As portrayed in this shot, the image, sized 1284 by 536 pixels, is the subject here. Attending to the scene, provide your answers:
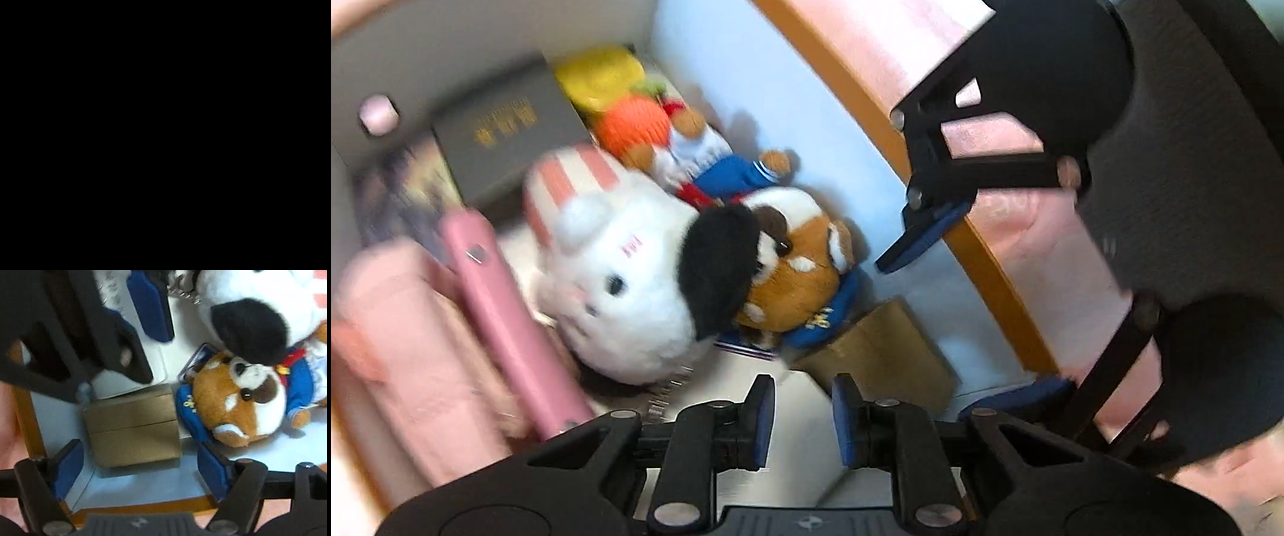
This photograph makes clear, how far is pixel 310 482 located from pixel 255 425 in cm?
8.6

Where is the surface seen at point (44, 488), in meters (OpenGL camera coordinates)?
(-0.034, -0.026, -0.075)

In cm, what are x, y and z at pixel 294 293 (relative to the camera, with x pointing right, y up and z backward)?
(7.0, 5.6, -12.9)

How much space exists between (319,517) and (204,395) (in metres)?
0.12

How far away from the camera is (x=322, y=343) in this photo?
16.1cm

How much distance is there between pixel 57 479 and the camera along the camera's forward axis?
0.10 meters

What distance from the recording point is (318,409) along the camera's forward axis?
18.5 cm

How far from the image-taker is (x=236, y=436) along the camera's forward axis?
0.17 m

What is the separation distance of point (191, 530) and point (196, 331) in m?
0.15

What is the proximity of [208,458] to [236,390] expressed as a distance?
0.06 meters

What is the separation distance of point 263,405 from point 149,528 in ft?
0.42

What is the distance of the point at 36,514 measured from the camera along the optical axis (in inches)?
2.41

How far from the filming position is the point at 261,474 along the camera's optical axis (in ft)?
0.29

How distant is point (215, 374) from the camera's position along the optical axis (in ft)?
0.56

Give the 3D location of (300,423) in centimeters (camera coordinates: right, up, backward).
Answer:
(8.9, -1.5, -16.9)

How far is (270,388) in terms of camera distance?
0.535 feet

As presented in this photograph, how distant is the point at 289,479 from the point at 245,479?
16 mm

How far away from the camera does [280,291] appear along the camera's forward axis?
0.13 metres
